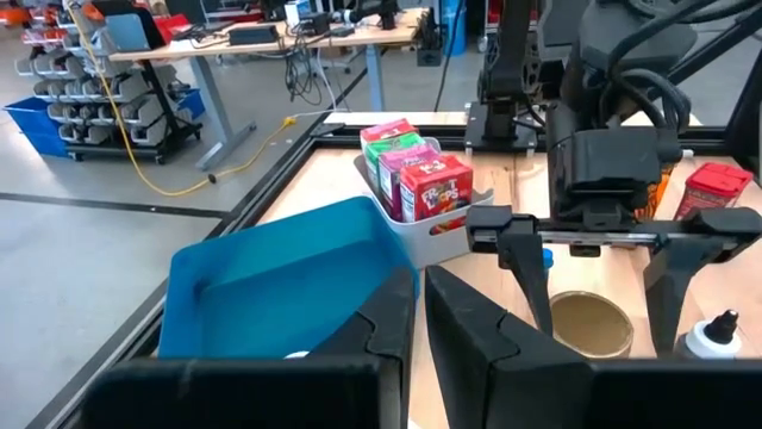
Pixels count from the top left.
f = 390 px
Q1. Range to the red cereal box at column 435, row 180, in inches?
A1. 16.6

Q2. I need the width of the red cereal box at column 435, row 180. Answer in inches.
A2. 3.3

